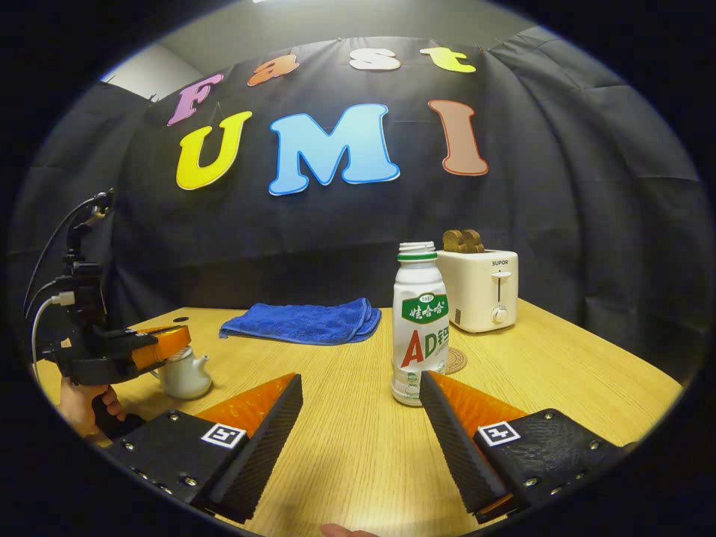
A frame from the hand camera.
### Which is the more faraway one, the counter at [359, 447] or the spot at pixel [394, 142]? Tell me briefly.
The spot at pixel [394, 142] lies farther out.

### Which is the more faraway one, the spot at pixel [432, 328] or the spot at pixel [510, 118]? Tell me briefly.
The spot at pixel [510, 118] lies farther out.

### Which is the more faraway one, the spot at pixel [205, 293] or the spot at pixel [497, 265]? Tell me briefly.
The spot at pixel [205, 293] lies farther out.

### Tell me the distance from the viewpoint to the spot at pixel [183, 182]. Measure in cm. Tell me briefly.
Roughly 62.1 centimeters.

### What's the distance from my viewpoint to the spot at pixel [315, 240] (cm)? Tell me briefly.
The spot at pixel [315, 240] sits about 62.5 centimeters away.

### Using depth, how far is the spot at pixel [205, 293] from the counter at [359, 447] (cm)? Tell me briefly.
About 74.6 centimeters.

